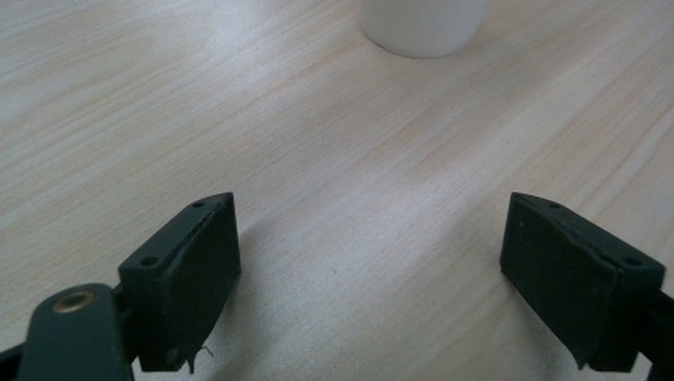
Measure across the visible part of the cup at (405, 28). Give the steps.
True span ≈ 4.9 cm
Opposite edges: (363, 28), (476, 28)
Apparent span = 476 − 363 = 113 px
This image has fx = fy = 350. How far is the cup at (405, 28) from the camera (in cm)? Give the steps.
Distance = focal length × true span ÷ apparent span = 350 × 4.9 ÷ 113 = 15.2 cm
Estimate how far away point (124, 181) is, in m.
0.12
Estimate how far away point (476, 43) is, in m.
0.16
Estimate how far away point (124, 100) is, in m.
0.14
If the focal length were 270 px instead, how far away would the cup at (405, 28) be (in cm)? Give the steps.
Distance = focal length × true span ÷ apparent span = 270 × 4.9 ÷ 113 = 11.7 cm
